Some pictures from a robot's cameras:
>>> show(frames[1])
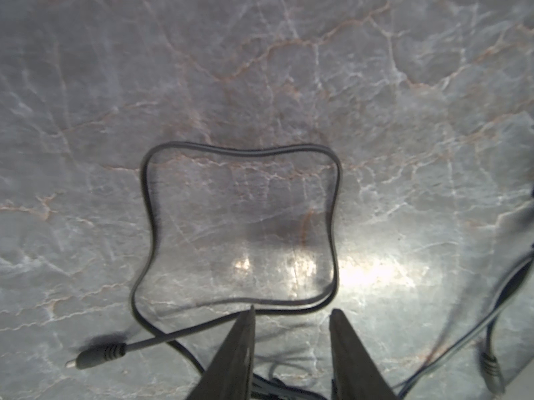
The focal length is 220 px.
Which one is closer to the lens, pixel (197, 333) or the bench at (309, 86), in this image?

The bench at (309, 86)

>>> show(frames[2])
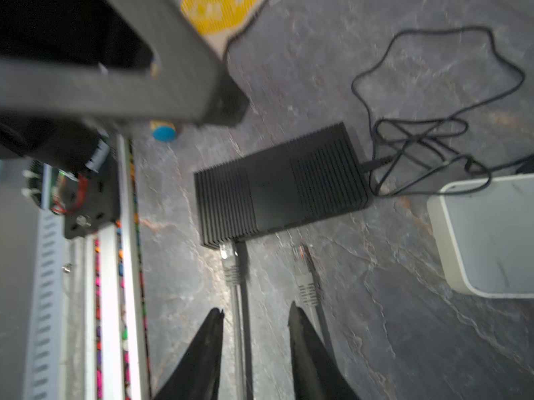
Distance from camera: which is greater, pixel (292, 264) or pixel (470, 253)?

Pixel (292, 264)

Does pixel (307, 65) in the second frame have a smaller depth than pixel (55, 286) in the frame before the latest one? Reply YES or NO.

NO

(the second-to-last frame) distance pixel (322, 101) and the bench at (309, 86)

Approx. 6 mm

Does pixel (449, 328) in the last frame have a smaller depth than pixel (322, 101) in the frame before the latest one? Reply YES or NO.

NO

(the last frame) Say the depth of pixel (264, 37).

Approx. 271 mm

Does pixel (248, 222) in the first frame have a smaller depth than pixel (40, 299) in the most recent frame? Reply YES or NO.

YES

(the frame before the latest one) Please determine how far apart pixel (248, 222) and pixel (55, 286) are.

Approx. 101 mm

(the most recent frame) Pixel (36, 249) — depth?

Approx. 258 mm

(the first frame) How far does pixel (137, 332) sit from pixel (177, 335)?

Approx. 22 mm

